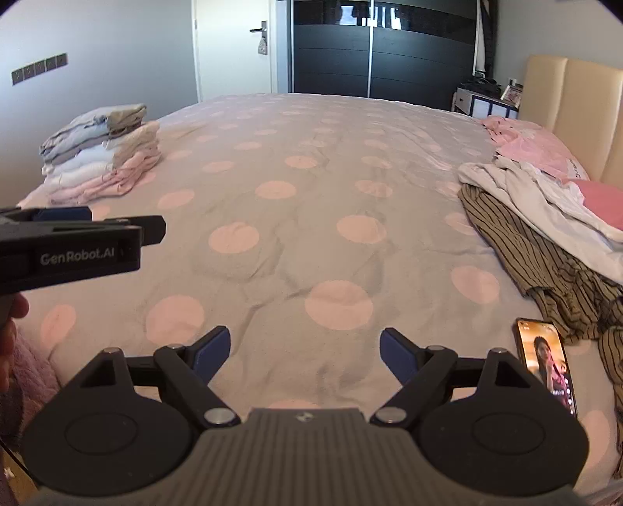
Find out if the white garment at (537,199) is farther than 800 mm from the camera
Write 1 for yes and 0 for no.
0

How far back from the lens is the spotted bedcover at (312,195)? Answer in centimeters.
The camera is 49.0 cm from the spotted bedcover at (312,195).

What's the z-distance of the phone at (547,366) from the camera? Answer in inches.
8.7 in, roughly.

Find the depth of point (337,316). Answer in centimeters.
Roughly 29.4 cm.

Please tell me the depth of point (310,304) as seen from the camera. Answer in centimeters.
Looks like 30.4 cm.

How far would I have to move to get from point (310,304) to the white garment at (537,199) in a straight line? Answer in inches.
I get 17.2 in.

